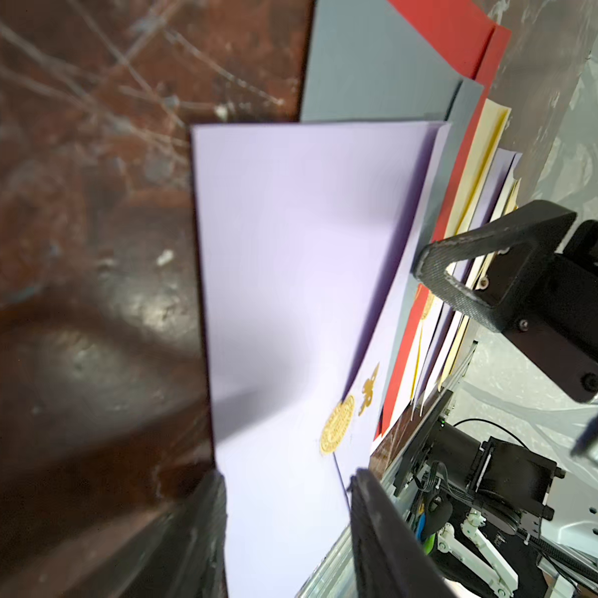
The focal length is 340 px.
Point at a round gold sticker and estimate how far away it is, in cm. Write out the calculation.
Position in the image: (334, 432)
Edges: (323, 453), (352, 396)
Size in the image = √((352 − 323)² + (453 − 396)²) = 64 px
Actual size ≈ 2.8 cm
Distance = focal length × actual size / size in the image = 340 × 2.8 / 64 = 14.9 cm
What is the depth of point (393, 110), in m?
0.100
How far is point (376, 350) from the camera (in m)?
0.162
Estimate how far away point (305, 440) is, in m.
0.134
